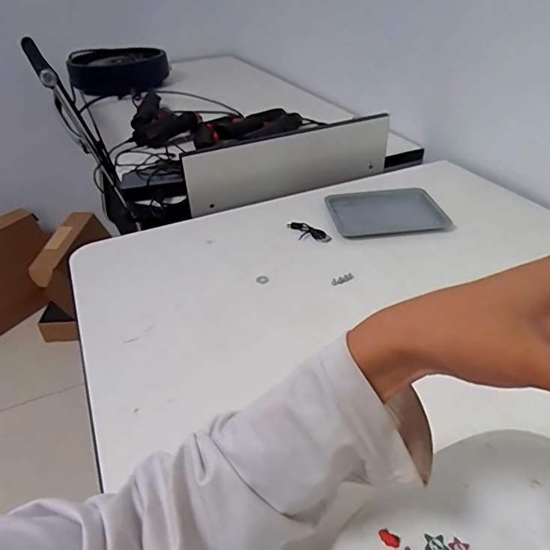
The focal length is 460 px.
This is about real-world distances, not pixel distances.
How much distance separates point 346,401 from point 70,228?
146.3 centimetres

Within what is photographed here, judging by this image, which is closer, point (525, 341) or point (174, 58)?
point (525, 341)

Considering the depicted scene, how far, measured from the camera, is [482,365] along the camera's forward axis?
203 millimetres

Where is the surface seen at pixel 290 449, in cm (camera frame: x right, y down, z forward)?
(0.8, 9.6, 25.2)

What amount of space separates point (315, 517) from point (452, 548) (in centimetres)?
8.5

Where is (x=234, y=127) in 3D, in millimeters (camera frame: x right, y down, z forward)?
(-87, -322, 1001)

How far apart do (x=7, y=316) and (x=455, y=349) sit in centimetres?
165.3

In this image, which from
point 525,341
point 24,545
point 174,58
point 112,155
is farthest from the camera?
point 174,58

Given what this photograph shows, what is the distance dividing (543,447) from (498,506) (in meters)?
0.064

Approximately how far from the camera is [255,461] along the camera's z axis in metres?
0.259

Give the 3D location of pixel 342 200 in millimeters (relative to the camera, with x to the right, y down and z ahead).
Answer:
(110, -121, 745)

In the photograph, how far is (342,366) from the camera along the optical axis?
246mm

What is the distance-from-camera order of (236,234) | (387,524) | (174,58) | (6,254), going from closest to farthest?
1. (387,524)
2. (236,234)
3. (6,254)
4. (174,58)

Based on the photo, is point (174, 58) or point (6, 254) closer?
point (6, 254)

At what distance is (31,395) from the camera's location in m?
1.346

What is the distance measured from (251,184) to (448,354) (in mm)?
644

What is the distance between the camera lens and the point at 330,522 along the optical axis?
1.034 ft

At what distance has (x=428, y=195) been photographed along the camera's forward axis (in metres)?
0.745

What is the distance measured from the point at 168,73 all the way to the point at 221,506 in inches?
55.50

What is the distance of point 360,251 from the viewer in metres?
0.652

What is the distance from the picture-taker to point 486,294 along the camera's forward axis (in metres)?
0.211

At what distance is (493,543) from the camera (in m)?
0.283

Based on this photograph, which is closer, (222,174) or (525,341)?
(525,341)
